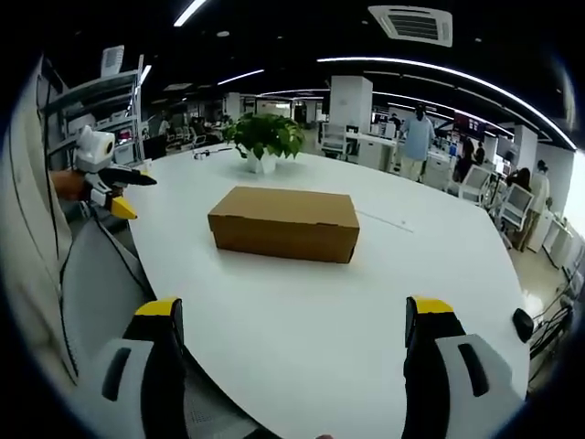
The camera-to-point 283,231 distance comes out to 361 mm.
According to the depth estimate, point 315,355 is 216 mm from the camera.
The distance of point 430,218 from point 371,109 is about 6139 mm.
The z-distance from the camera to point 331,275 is 355 mm.
